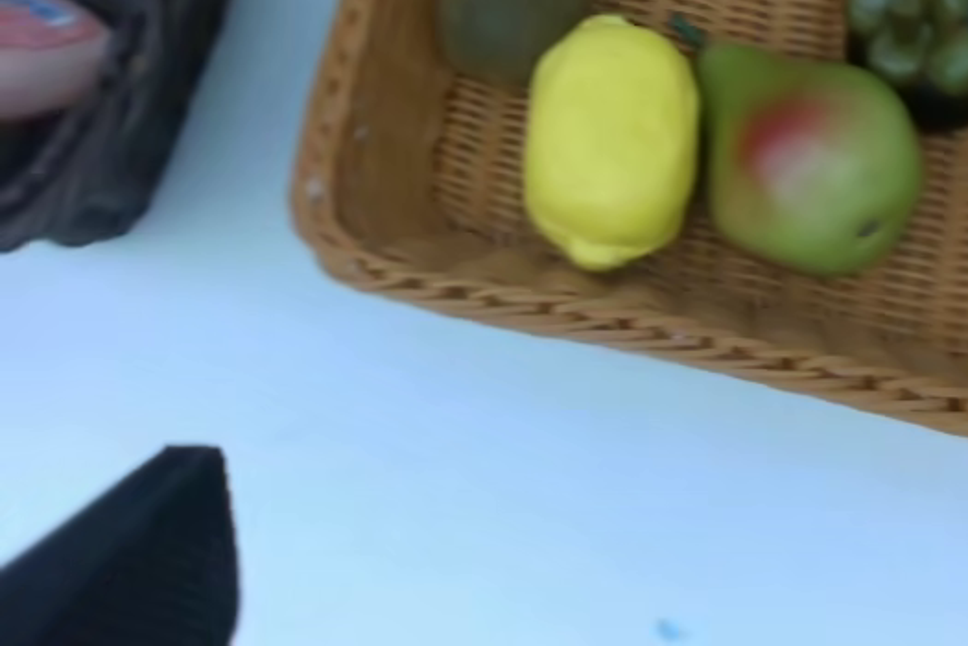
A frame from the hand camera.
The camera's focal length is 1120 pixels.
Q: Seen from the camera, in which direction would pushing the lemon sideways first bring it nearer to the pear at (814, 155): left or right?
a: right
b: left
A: a
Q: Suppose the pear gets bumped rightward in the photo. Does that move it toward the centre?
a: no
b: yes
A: a
